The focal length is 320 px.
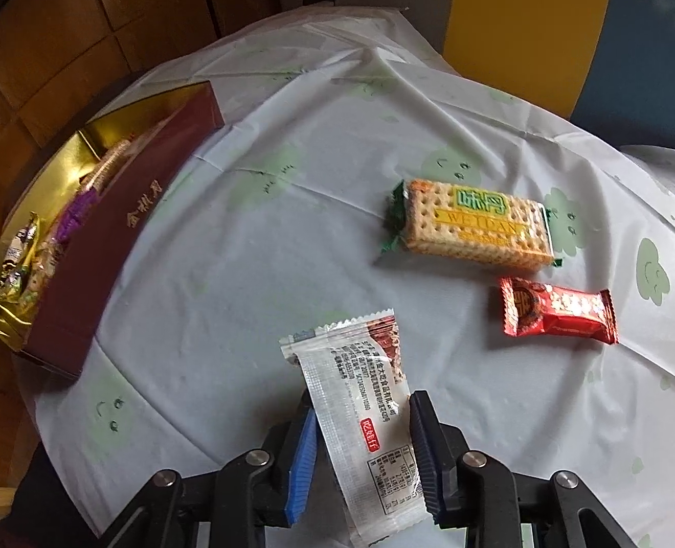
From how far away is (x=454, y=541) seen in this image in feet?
0.313

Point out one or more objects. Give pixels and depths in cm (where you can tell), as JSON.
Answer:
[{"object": "white sachet", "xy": [360, 409], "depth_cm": 10.5}, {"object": "tin", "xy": [111, 128]}, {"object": "tablecloth", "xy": [243, 267], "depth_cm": 18.0}, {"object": "red candy bar", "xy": [559, 309], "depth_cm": 13.6}, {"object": "cracker pack", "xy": [473, 224], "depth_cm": 16.2}]

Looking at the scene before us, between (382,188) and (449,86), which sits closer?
(382,188)

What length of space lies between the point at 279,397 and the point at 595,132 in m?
0.877

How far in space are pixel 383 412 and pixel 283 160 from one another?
19.1 centimetres

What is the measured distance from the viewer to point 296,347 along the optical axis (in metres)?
0.113

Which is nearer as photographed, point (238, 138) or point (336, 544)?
point (336, 544)

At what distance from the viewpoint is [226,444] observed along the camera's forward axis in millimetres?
130

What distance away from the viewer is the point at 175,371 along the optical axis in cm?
15.1

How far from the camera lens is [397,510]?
0.092m

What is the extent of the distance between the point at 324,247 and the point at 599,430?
19.2 cm

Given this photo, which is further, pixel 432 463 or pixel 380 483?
pixel 380 483

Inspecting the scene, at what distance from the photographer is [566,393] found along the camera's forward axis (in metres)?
0.125

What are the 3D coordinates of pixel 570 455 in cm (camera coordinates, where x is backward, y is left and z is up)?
(-10.7, -11.9, -8.9)

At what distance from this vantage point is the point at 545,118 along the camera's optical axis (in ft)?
0.810

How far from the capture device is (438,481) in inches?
2.53

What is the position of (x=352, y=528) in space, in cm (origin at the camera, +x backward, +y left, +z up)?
(-8.8, -0.4, -9.3)

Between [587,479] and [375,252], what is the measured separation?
0.582 ft
